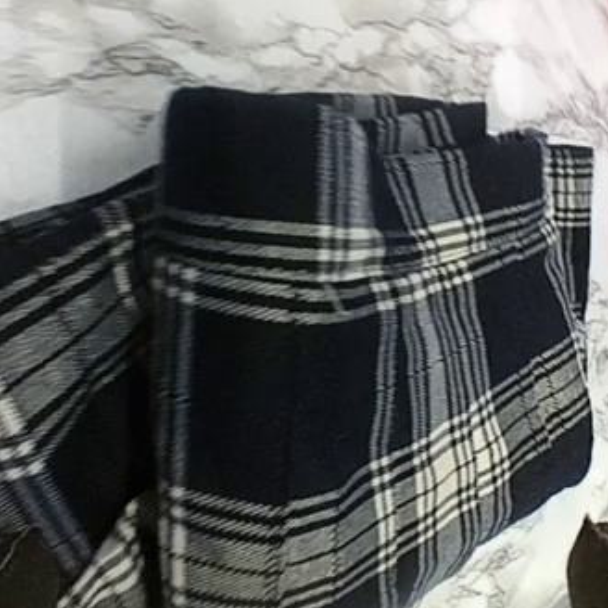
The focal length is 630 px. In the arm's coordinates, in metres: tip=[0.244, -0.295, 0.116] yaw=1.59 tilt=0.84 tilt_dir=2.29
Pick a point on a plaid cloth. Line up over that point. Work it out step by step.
Plaid cloth: pixel (267, 375)
Spot straight below the gripper: (155, 489)
Gap right in the image ≈ 0.021 m
Gap up in the image ≈ 0.028 m
Image right, in the arm's axes = (cos(yaw), sin(yaw)) = (cos(1.59), sin(1.59)) = (-0.019, 1.000)
Image up, in the arm's axes = (-sin(yaw), cos(yaw)) = (-1.000, -0.019)
Move = gap right × image right + gap up × image up = 0.021 × (-0.019, 1.000) + 0.028 × (-1.000, -0.019) = (-0.028, 0.020) m
New position = tip + move = (0.244, -0.295) + (-0.028, 0.020) = (0.216, -0.275) m
Distance to move = √((-0.028)² + 0.020²) = 0.034 m
Already lined up (within 0.02 m)? 0.034 ≥ 0.02, so no
